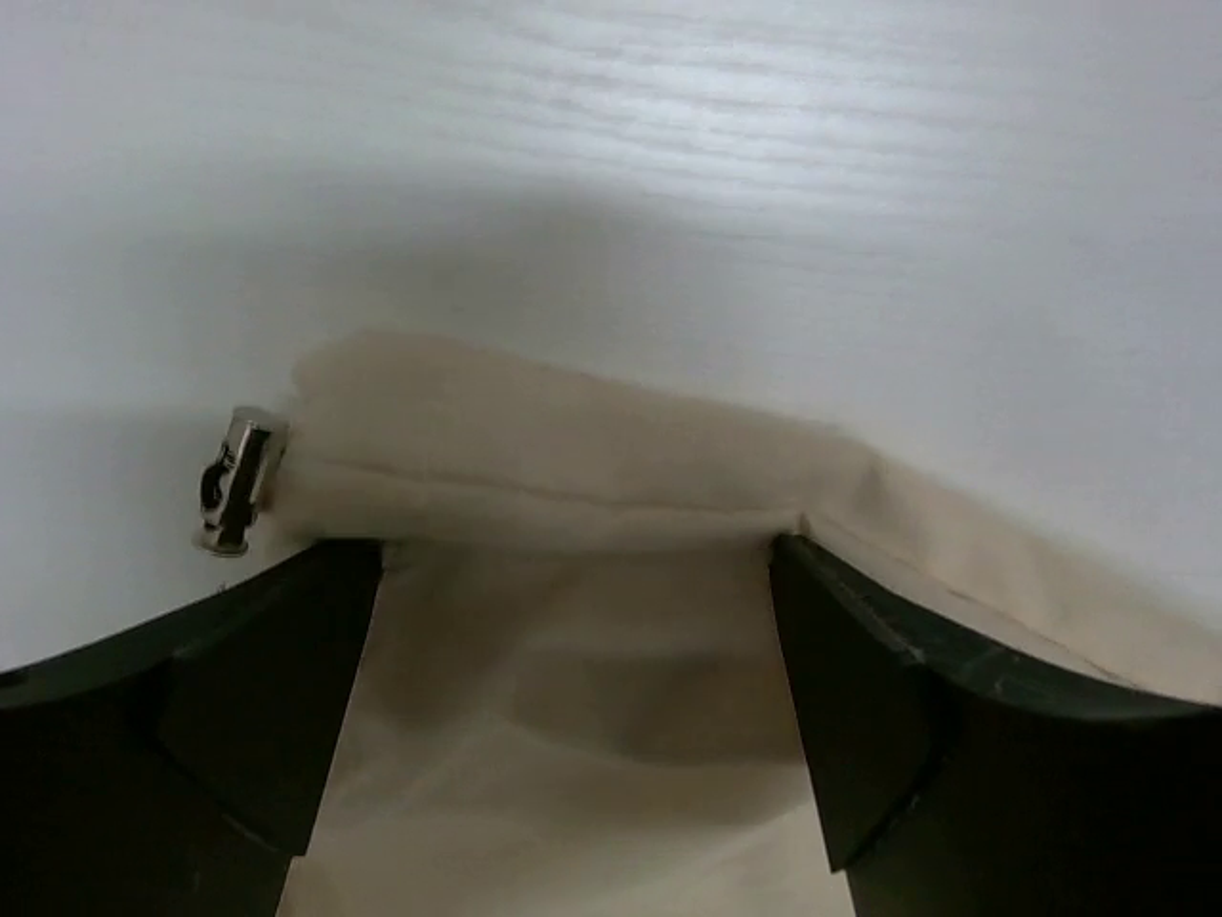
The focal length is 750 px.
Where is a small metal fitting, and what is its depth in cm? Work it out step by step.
Pixel: (239, 480)
Edge pixels: (218, 554), (258, 409)
Span in the image = sqrt((258 - 218)^2 + (554 - 409)^2) = 150 px
True span ≈ 2.5 cm
Depth = focal length * true span / span in the image = 750 * 2.5 / 150 = 12.5 cm
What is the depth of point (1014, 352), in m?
0.14
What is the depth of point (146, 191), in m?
0.12
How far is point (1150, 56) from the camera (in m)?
0.12
